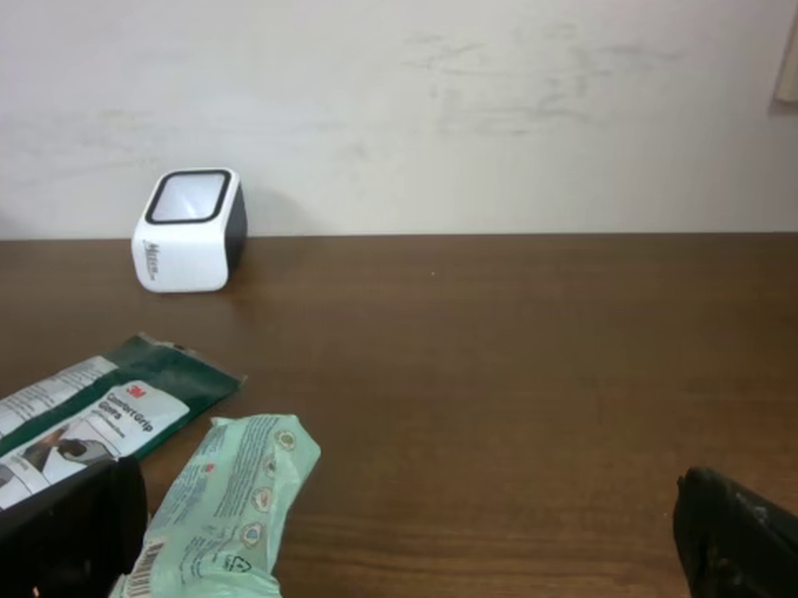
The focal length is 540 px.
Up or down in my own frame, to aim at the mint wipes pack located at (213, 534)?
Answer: down
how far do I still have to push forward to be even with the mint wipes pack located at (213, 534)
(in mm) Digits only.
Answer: 105
